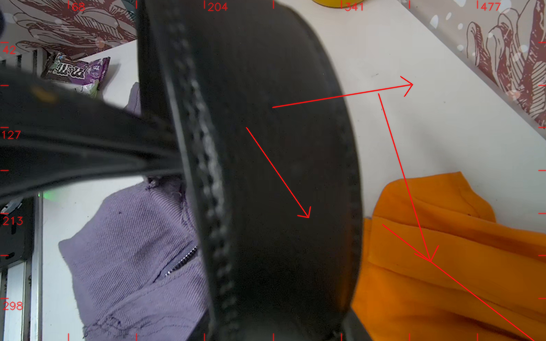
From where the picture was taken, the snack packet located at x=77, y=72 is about 17.0 inches away.
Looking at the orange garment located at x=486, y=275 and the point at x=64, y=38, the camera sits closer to the orange garment located at x=486, y=275.
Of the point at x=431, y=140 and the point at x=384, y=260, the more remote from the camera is the point at x=431, y=140.
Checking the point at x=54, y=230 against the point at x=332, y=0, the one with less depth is the point at x=54, y=230.
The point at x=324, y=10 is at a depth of 18.9 inches.
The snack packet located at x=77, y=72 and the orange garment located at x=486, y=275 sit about 25.9 inches from each other.
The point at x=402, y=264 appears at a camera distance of 9.9 inches.
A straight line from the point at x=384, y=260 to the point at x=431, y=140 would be 7.7 inches long.
